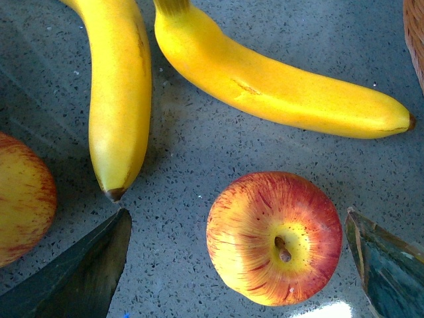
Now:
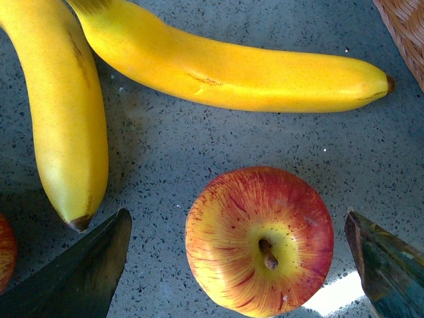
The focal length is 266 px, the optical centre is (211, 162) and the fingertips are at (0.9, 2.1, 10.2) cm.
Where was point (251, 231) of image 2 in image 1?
[272, 226]
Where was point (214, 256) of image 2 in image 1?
[237, 240]
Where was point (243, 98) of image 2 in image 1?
[277, 110]
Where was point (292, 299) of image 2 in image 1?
[297, 292]
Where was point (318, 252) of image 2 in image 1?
[327, 255]
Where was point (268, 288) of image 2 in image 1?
[279, 278]
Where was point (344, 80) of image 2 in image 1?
[371, 111]
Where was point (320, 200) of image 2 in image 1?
[335, 211]
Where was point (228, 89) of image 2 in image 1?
[265, 100]
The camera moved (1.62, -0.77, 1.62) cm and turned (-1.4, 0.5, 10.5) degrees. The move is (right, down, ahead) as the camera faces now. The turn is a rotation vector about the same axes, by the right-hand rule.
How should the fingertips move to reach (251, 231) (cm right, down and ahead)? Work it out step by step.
Match in image 1: (272, 226)
Lens distortion: small
With the camera's turn undone = (272, 226) rotated by (1.4, -0.5, -10.5) degrees = (279, 207)
Disparity in x = 279 − 251 = 28 px
Pixels from centre = 279 − 211 = 68 px
Depth = (focal length × move right − pixels from centre × move ahead) ÷ disparity = (266 × 1.62 − 68 × 1.62) ÷ 28 = (430.92 − 110.16) ÷ 28 = 320.76 ÷ 28 = 11.5 cm
Right of the camera = (x − centre x) × depth ÷ focal length = (251 − 211) × 11.5 ÷ 266 = 1.7 cm
Down from the camera = (y − centre y) × depth ÷ focal length = (231 − 162) × 11.5 ÷ 266 = 3.0 cm
From the fingertips = (right, down, depth) − fingertips = (1.7, 3.0, 11.5) − (0.9, 2.1, 10.2) = (0.8, 0.9, 1.3) cm
Would closing now pinch that exact spot? maybe
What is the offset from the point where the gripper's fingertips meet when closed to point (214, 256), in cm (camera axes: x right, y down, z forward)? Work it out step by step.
Match in image 1: (237, 240)
Lens distortion: small
With the camera's turn undone = (237, 240) rotated by (1.4, -0.5, -10.5) degrees = (248, 227)
Disparity in x = 248 − 214 = 34 px
Pixels from centre = 248 − 211 = 37 px
Depth = (focal length × move right − pixels from centre × move ahead) ÷ disparity = (266 × 1.62 − 37 × 1.62) ÷ 34 = (430.92 − 59.94) ÷ 34 = 370.98 ÷ 34 = 10.9 cm
Right of the camera = (x − centre x) × depth ÷ focal length = (214 − 211) × 10.9 ÷ 266 = 0.1 cm
Down from the camera = (y − centre y) × depth ÷ focal length = (256 − 162) × 10.9 ÷ 266 = 3.9 cm
From the fingertips = (right, down, depth) − fingertips = (0.1, 3.9, 10.9) − (0.9, 2.1, 10.2) = (-0.8, 1.8, 0.7) cm
Would closing now pinch that exact spot? no
